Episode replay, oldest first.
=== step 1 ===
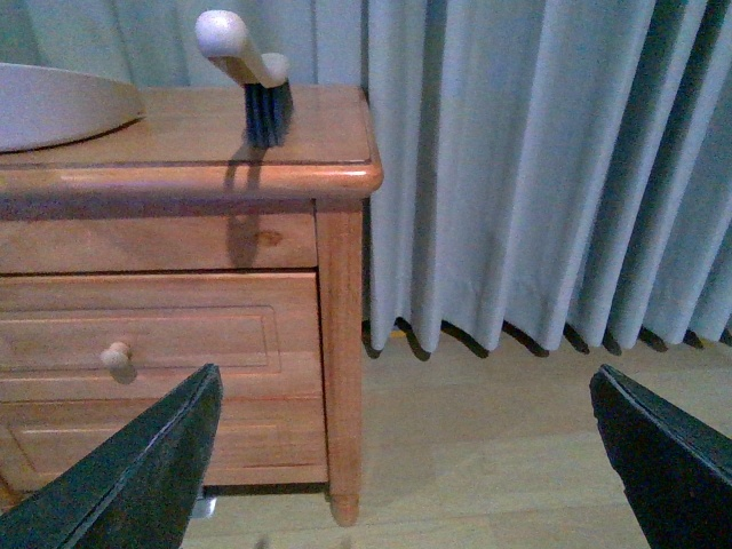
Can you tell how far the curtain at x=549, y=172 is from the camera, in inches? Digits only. 30.1
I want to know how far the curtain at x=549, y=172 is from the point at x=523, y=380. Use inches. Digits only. 16.6
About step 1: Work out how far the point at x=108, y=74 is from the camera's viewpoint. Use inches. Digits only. 26.1
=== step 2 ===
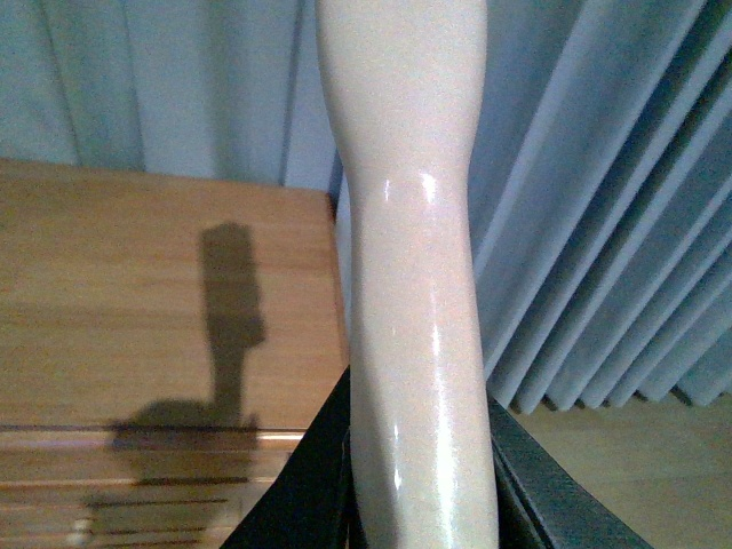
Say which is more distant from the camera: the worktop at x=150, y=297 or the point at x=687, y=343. point at x=687, y=343
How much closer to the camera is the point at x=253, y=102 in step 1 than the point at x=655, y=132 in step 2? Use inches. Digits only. 9.0
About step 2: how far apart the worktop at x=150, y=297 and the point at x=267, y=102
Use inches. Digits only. 12.3
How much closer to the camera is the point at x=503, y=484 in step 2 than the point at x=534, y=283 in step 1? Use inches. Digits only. 31.7
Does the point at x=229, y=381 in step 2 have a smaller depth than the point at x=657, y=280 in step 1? Yes.
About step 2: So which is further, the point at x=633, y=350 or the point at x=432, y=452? point at x=633, y=350
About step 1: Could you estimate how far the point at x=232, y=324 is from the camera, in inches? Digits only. 16.6
